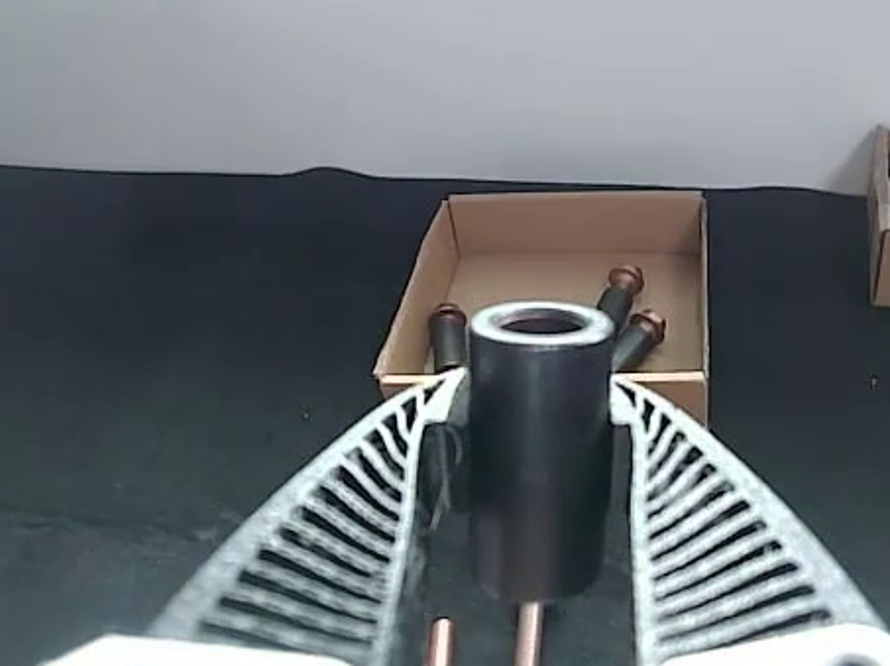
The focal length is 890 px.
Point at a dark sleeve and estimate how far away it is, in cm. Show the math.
Location: (541, 446)
Endpoints: (536, 602), (541, 301)
Apparent span = √((541 − 536)² + (602 − 301)²) = 301 px
True span ≈ 4.1 cm
Distance = focal length × true span ÷ apparent span = 890 × 4.1 ÷ 301 = 12.1 cm
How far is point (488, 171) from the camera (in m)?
0.635
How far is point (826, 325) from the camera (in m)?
0.484
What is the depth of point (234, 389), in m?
0.496
